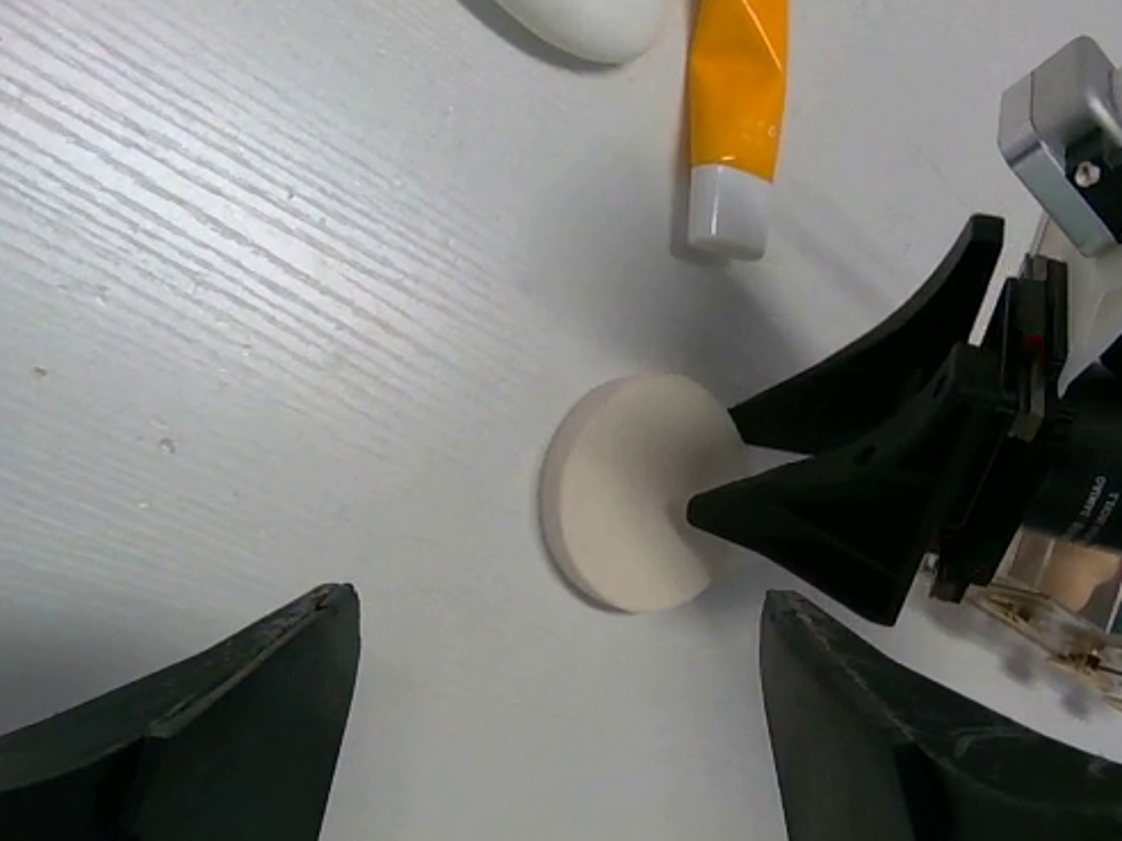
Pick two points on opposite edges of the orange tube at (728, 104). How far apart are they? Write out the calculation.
Physical size ≈ 3.5 cm
Edges: (687, 103), (783, 106)
Apparent size = √((783 − 687)² + (106 − 103)²) = 96 px
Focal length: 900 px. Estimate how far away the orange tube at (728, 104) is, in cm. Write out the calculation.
Distance from the camera = focal length × physical size ÷ apparent size = 900 × 3.5 ÷ 96 = 32.8 cm
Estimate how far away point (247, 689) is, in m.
0.102
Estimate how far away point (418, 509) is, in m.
0.287
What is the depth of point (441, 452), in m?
0.289
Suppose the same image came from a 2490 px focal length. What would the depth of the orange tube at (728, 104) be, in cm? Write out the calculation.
Distance from the camera = focal length × physical size ÷ apparent size = 2490 × 3.5 ÷ 96 = 90.8 cm
